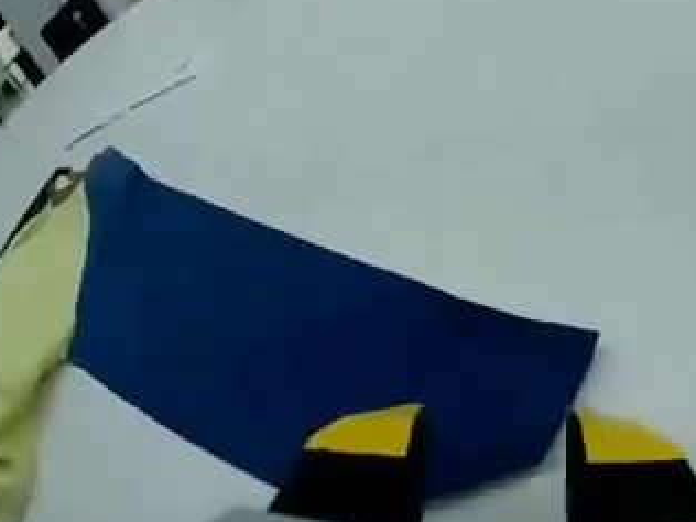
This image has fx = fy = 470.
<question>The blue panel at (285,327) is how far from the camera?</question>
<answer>8.0 inches.</answer>
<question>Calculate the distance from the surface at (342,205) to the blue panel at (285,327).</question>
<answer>2.5 inches.</answer>
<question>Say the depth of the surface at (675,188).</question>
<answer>5.6 inches.</answer>
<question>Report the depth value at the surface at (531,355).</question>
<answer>5.7 inches.</answer>
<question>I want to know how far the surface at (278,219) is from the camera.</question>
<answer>9.5 inches.</answer>
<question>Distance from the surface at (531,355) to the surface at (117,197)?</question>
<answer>13.0 inches.</answer>
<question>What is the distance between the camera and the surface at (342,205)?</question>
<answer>8.7 inches.</answer>
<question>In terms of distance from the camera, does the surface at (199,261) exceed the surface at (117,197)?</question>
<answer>No.</answer>
